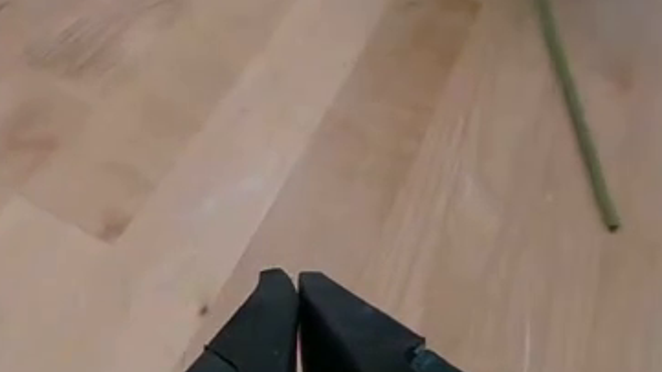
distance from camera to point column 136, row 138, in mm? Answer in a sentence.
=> The z-distance from the camera to point column 136, row 138 is 257 millimeters.
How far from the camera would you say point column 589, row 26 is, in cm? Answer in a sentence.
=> From the viewpoint of this photo, point column 589, row 26 is 38.4 centimeters away.
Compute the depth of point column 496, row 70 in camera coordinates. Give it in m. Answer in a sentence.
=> Point column 496, row 70 lies at roughly 0.340 meters from the camera.
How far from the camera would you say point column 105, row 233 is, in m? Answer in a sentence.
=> The depth of point column 105, row 233 is 0.227 meters.
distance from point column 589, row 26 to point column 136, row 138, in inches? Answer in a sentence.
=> Taking depth into account, point column 589, row 26 and point column 136, row 138 are 11.0 inches apart.
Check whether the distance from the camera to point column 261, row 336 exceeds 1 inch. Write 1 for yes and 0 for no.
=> 1
